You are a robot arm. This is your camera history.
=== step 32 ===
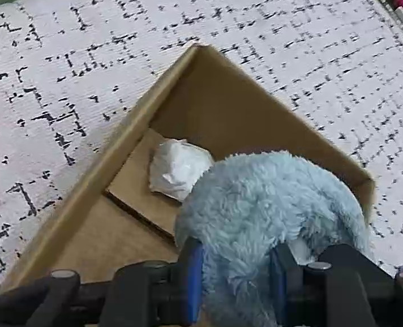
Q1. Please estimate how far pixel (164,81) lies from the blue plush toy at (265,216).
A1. Pixel (164,81) and the blue plush toy at (265,216) are 11.4 cm apart.

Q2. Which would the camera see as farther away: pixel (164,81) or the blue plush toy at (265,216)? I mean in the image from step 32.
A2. Ranking pixel (164,81) and the blue plush toy at (265,216) by depth, the farther comes out as pixel (164,81).

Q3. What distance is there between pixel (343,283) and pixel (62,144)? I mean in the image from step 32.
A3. The distance of pixel (343,283) from pixel (62,144) is about 23.2 cm.

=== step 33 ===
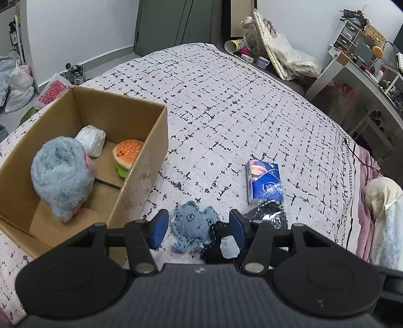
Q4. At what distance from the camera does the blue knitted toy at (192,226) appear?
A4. From where the picture was taken, the blue knitted toy at (192,226) is about 20.9 cm away.

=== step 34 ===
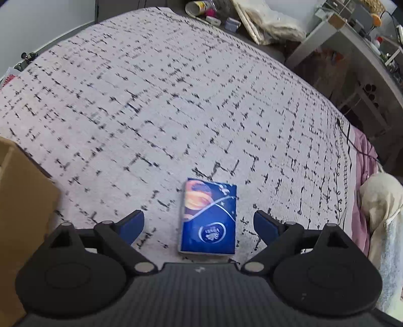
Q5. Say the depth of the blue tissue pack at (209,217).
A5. The blue tissue pack at (209,217) appears at a camera distance of 16.3 cm.

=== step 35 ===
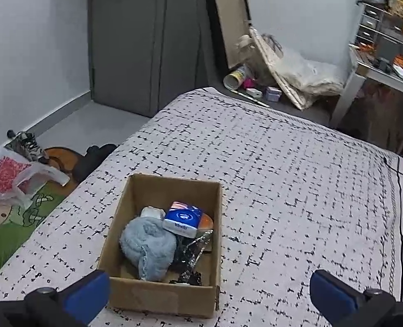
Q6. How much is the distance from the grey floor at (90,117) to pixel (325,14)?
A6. A string stretched from the grey floor at (90,117) to pixel (325,14) would measure 135.7 cm.

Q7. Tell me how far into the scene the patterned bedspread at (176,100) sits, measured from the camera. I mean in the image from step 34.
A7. The patterned bedspread at (176,100) has a depth from the camera of 24.5 cm.

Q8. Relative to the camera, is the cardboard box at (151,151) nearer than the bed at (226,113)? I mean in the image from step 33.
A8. yes

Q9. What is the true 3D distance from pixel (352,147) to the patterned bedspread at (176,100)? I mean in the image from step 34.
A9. The distance of pixel (352,147) from the patterned bedspread at (176,100) is about 43.2 cm.

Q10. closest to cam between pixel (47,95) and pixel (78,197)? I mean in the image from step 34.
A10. Of pixel (78,197) and pixel (47,95), the one nearer the lens is pixel (78,197).

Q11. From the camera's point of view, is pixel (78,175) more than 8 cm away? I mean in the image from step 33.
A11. yes

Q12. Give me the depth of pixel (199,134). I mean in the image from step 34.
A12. Looking through the camera, pixel (199,134) is about 22.9 cm away.

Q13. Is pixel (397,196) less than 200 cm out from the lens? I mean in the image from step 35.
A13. yes

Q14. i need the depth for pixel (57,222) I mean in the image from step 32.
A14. From the lens, pixel (57,222) is about 16.7 cm away.

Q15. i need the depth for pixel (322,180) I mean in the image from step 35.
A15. The depth of pixel (322,180) is 66.9 cm.

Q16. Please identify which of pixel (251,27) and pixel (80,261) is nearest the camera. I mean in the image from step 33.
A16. Weighing pixel (251,27) against pixel (80,261) for camera distance, the nearer is pixel (80,261).

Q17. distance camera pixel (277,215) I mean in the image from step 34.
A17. Looking through the camera, pixel (277,215) is about 20.1 cm away.

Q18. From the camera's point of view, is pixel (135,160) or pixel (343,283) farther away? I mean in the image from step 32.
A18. For pixel (343,283) versus pixel (135,160), the deeper object is pixel (135,160).

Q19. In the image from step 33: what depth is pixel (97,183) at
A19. The z-distance from the camera to pixel (97,183) is 22.8 cm.

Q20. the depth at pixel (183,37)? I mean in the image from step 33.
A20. The camera's distance to pixel (183,37) comes out to 110.1 cm.

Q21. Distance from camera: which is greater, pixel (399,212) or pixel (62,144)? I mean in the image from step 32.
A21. Comparing how far pixel (399,212) and pixel (62,144) are from the camera, the farther is pixel (399,212).

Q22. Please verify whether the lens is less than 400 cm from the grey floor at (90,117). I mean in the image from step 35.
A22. yes

